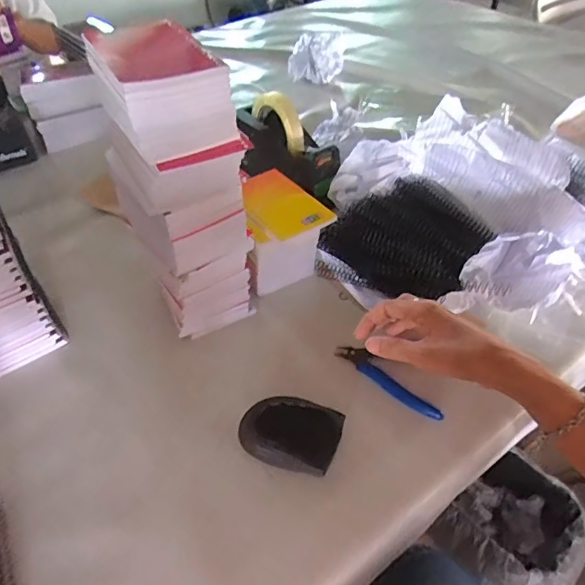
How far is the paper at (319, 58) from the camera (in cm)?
103.4
